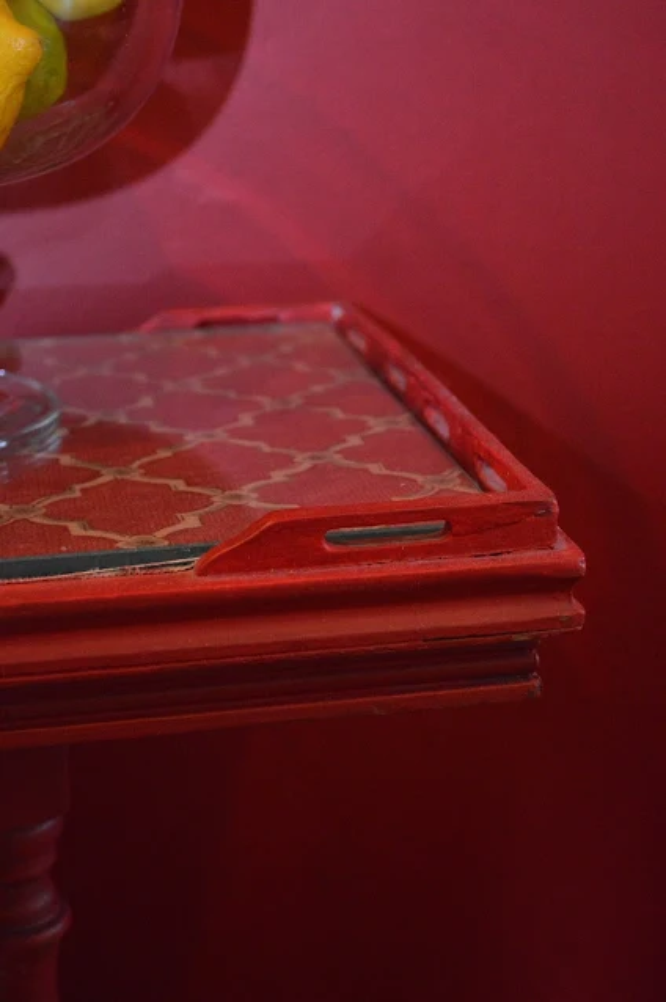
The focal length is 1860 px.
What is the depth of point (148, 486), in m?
1.24
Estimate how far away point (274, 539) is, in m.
1.09
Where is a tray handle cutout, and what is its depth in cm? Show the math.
Pixel: (387, 534)
Edge pixels: (324, 539), (448, 530)
Span in pixels = √((448 - 324)² + (539 - 530)²) = 124 px
Real span ≈ 7.5 cm
Distance from the camera = focal length · real span / span in pixels = 1860 · 7.5 / 124 = 112.5 cm
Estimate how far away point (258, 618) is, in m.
1.08
